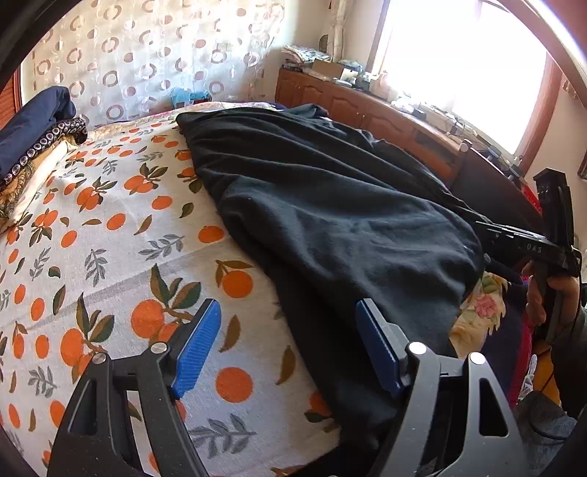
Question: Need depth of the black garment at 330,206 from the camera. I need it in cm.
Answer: 19.0 cm.

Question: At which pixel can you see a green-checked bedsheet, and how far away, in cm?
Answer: I don't see the green-checked bedsheet anywhere in the frame.

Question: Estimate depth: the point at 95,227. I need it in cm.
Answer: 14.6 cm.

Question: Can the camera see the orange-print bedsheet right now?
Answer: Yes.

